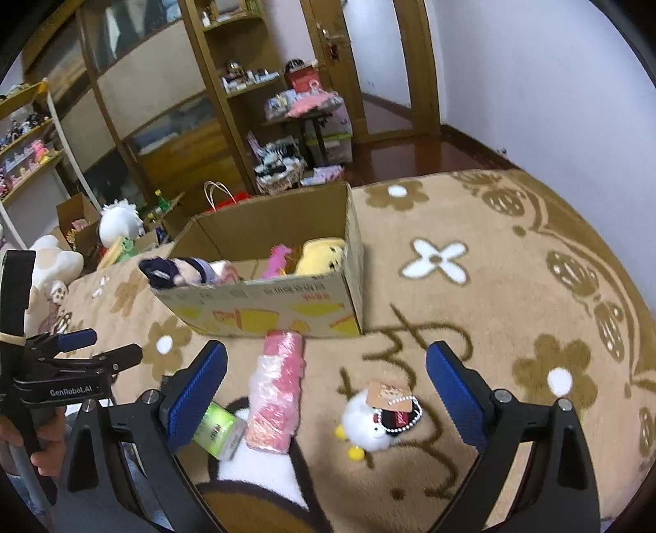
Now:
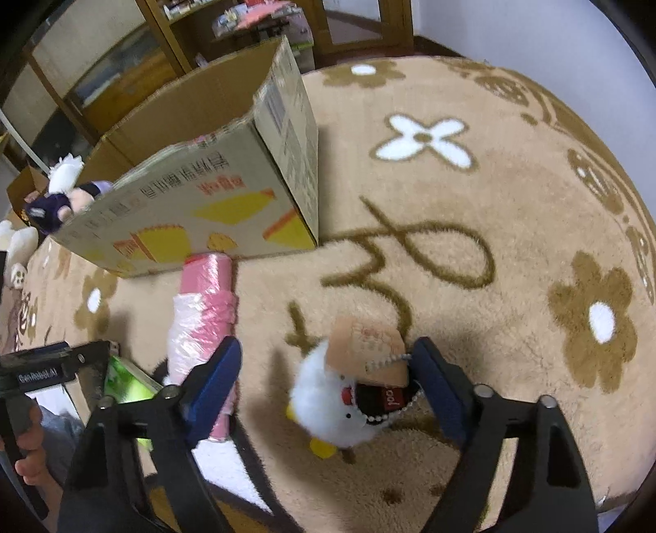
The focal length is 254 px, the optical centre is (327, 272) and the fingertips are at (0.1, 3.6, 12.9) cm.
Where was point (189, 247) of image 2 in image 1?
[275, 325]
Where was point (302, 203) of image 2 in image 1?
[357, 310]
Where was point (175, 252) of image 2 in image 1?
[260, 326]
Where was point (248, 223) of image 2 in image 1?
[322, 318]
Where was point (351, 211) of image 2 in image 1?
[383, 313]
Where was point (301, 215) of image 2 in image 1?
[356, 318]
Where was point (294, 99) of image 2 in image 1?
[355, 239]
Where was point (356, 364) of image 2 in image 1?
[382, 401]
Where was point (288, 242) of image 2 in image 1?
[343, 331]
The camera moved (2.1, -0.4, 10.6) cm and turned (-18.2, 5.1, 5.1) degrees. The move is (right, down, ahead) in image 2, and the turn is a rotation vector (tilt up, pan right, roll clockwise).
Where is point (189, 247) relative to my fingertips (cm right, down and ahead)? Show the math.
Match in image 1: (275, 325)
Lens distortion: too large to triangulate
Depth ≈ 16.4 cm
Right of the camera ≈ -10.0 cm
Down from the camera ≈ -1.8 cm
Offset = (right, down, depth) - fingertips = (-10.0, -1.8, 16.4) - (0.1, 3.6, 12.9) = (-10.1, -5.4, 3.5) cm
Is that point where the fingertips would close? no
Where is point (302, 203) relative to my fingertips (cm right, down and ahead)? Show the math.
Match in image 1: (357, 310)
Lens distortion: small
Without the rotation = (357, 310) rotated by (18.2, -5.1, -5.1) degrees = (334, 227)
Disparity in x = 334 - 302 = 32 px
Pixels from centre = 334 - 327 = 7 px
Depth = (focal length × move right - pixels from centre × move ahead) / disparity = (254 × 2.1 - 7 × 10.6) / 32 = (533.4 - 74.2) / 32 = 459.2 / 32 = 14.3 cm
Right of the camera = (x - centre x) × depth / focal length = (302 - 327) × 14.3 / 254 = -1.4 cm
Down from the camera = (y - centre y) × depth / focal length = (203 - 272) × 14.3 / 254 = -3.9 cm
Offset = (right, down, depth) - fingertips = (-1.4, -3.9, 14.3) - (0.1, 3.6, 12.9) = (-1.5, -7.5, 1.4) cm
Is that point where the fingertips would close? no
